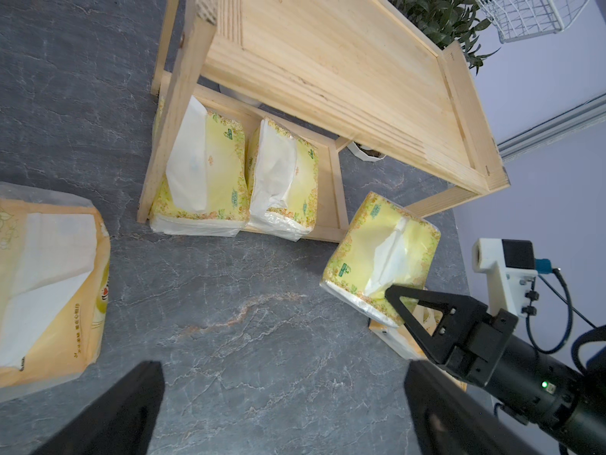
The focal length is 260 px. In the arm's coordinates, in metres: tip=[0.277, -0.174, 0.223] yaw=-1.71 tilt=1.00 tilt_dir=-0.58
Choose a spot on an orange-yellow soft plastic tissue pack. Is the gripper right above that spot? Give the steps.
Orange-yellow soft plastic tissue pack: at (7, 287)
Where the gripper would land: (162, 354)
Gap right in the image ~ -0.119 m
Gap up in the image ~ 0.045 m
Image right, in the arm's axes = (cos(yaw), sin(yaw)) = (cos(-1.71), sin(-1.71)) = (-0.139, -0.990)
Image up, in the arm's axes = (-sin(yaw), cos(yaw)) = (0.990, -0.139)
Move = gap right * image right + gap up * image up = -0.119 * (-0.139, -0.990) + 0.045 * (0.990, -0.139) = (0.061, 0.112) m
Target = tip + move = (0.277, -0.174) + (0.061, 0.112) = (0.338, -0.062) m
Distance to move = sqrt(0.061**2 + 0.112**2) = 0.128 m
Lined up (within 0.02 m)? 0.128 >= 0.02, so no
